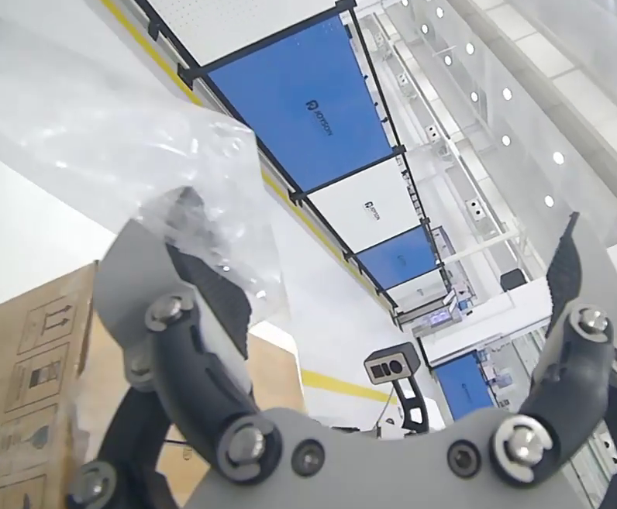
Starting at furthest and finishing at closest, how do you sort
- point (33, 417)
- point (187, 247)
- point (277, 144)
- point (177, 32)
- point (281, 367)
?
point (277, 144)
point (177, 32)
point (281, 367)
point (33, 417)
point (187, 247)

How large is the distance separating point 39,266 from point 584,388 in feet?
1.672

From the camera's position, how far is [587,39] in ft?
13.513

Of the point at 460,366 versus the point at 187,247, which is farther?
the point at 460,366

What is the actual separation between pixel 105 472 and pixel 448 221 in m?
7.023

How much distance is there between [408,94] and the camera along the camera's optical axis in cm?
682.2

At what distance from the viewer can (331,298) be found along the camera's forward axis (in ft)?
11.837

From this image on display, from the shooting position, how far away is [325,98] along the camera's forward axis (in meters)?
2.529

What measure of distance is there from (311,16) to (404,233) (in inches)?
102.23

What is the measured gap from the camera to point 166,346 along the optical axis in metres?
0.081

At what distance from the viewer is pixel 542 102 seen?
16.729 ft

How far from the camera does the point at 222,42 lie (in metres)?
2.163

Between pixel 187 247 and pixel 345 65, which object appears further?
pixel 345 65

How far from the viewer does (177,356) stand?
0.264 feet

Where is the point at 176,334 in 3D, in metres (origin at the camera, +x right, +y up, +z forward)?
(-0.026, -0.016, 0.083)

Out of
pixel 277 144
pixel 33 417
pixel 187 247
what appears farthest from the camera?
pixel 277 144

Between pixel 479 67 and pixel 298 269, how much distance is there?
5768mm

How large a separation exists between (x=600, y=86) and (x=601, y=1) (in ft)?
3.819

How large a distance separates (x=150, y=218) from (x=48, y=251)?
43.8 cm

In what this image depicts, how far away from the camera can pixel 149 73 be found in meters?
1.984

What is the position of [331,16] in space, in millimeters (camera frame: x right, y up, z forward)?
(111, 1411, 2041)

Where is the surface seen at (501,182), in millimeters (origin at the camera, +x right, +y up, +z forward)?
(3629, 1326, 6442)
